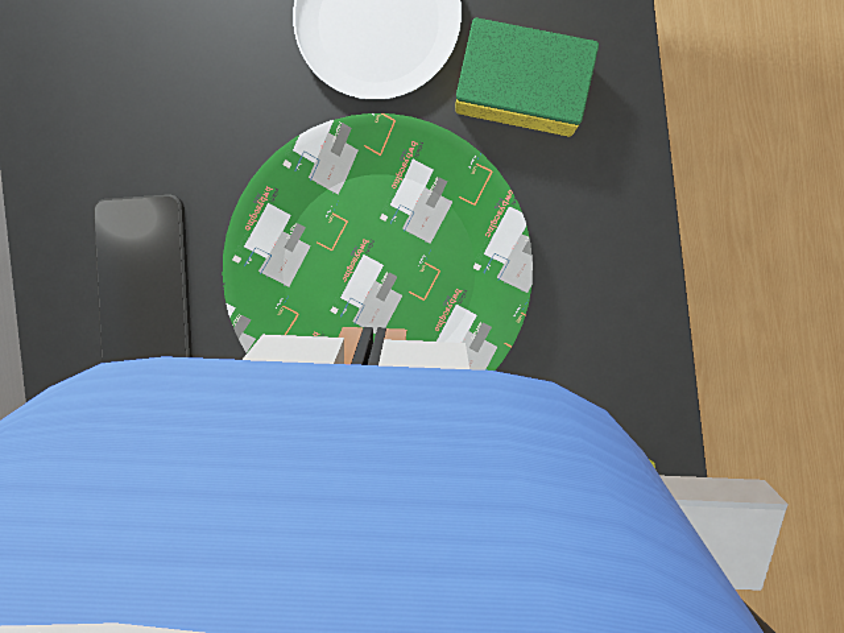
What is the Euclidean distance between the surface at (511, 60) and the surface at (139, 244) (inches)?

12.8

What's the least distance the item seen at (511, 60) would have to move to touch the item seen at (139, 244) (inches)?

9.2

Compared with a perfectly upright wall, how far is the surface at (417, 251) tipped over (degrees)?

90

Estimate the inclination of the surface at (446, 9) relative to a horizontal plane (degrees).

22

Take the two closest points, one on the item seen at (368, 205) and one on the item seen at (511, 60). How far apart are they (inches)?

0.8

